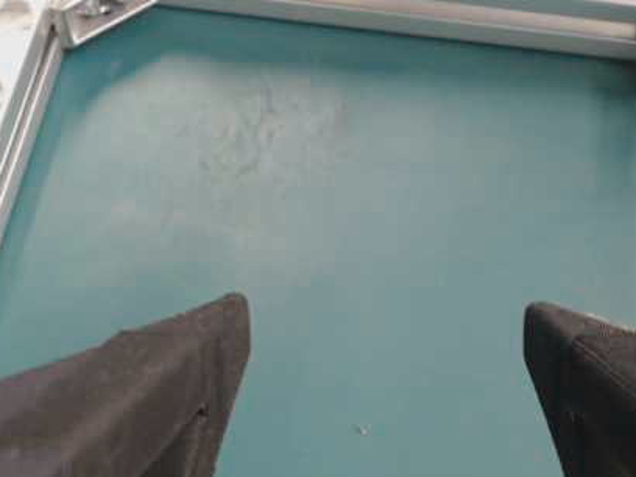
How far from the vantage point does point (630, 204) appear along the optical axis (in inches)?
13.19

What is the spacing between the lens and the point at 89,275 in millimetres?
309

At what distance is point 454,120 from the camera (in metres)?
0.351

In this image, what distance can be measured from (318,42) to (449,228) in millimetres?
91

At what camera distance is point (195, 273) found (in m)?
0.312

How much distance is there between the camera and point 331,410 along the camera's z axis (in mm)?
289

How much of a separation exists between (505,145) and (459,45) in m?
0.048

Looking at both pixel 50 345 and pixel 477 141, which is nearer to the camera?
pixel 50 345

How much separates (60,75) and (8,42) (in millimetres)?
35

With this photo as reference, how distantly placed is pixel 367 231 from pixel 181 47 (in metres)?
0.100

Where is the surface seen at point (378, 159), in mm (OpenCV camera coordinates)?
(21, -27, 340)

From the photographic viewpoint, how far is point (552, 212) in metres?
0.332

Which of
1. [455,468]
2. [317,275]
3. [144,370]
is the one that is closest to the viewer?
[144,370]

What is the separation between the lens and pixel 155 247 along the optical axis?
1.039 ft

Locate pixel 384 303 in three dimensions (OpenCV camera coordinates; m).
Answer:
(0.021, 0.020, 0.310)

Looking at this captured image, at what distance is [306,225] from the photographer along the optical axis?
12.75 inches

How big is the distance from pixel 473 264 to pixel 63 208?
13.3 cm

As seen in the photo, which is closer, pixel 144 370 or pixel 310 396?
pixel 144 370

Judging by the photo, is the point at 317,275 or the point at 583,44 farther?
the point at 583,44

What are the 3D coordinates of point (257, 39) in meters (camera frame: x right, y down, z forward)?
(-0.022, -0.072, 0.366)

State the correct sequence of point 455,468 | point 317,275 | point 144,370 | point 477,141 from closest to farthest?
1. point 144,370
2. point 455,468
3. point 317,275
4. point 477,141

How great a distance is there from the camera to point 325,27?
0.372 m

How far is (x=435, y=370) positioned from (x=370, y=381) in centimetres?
2.0
